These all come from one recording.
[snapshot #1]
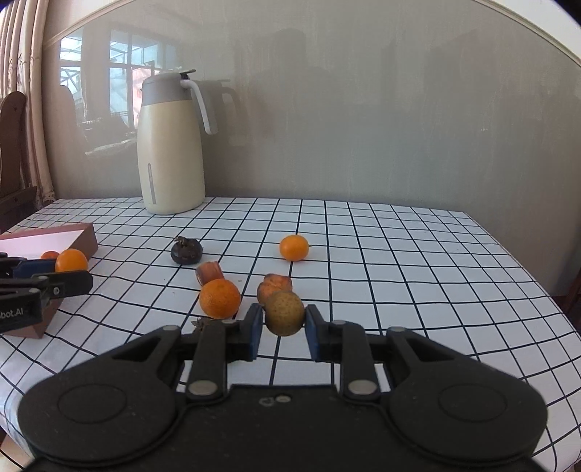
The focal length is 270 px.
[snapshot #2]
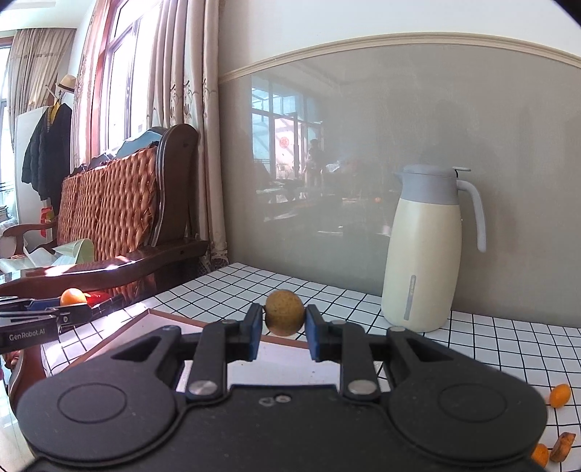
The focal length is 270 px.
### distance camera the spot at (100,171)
The depth of the spot at (100,171) is 95.1 centimeters.

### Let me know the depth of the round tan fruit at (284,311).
The camera is separated from the round tan fruit at (284,311) by 12.7 centimeters.

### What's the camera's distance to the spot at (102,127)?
In this image, the depth of the spot at (102,127) is roughly 155.8 centimeters.

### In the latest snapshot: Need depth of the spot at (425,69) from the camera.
The camera is separated from the spot at (425,69) by 39.9 centimeters.

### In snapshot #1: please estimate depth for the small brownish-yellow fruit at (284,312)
The small brownish-yellow fruit at (284,312) has a depth from the camera of 12.8 centimeters.

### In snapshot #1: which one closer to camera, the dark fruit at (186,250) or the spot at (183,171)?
Weighing the dark fruit at (186,250) against the spot at (183,171) for camera distance, the nearer is the dark fruit at (186,250).

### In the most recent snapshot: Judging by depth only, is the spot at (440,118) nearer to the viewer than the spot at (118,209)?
Yes

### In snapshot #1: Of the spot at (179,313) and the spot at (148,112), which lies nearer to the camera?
Between the spot at (148,112) and the spot at (179,313), the nearer to the camera turns out to be the spot at (179,313).

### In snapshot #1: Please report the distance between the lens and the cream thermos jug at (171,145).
The range from the camera to the cream thermos jug at (171,145) is 43.2 centimeters.

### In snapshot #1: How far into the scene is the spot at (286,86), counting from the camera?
The estimated depth of the spot at (286,86) from the camera is 47.8 centimeters.

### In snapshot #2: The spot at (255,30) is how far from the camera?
The spot at (255,30) has a depth from the camera of 60.1 centimeters.

